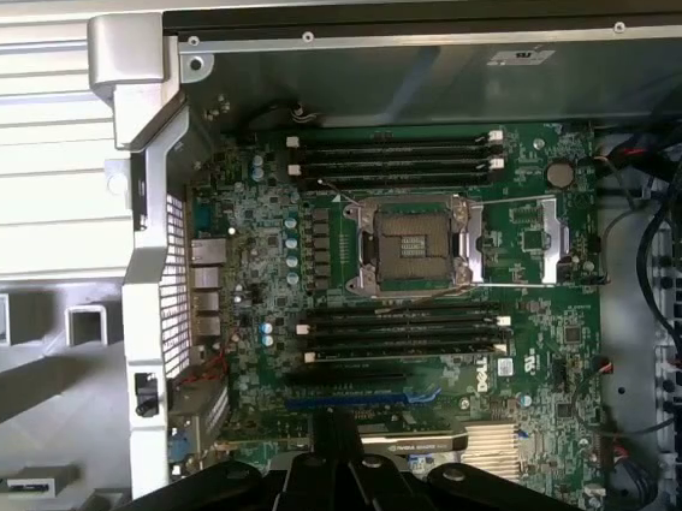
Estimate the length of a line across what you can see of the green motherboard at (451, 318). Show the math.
Actual size: about 29.0 cm
Endpoints: (220, 321), (599, 317)
Size in the image = sqrt((599 - 220)^2 + (321 - 317)^2) = 379 px
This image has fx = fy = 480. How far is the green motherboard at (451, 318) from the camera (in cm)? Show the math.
Distance from the camera = focal length * actual size / size in the image = 480 * 29.0 / 379 = 36.7 cm
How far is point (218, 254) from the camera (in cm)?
33.0
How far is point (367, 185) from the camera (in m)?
0.357
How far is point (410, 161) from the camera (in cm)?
35.8
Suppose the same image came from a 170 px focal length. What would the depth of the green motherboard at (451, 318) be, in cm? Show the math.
Distance from the camera = focal length * actual size / size in the image = 170 * 29.0 / 379 = 13.0 cm
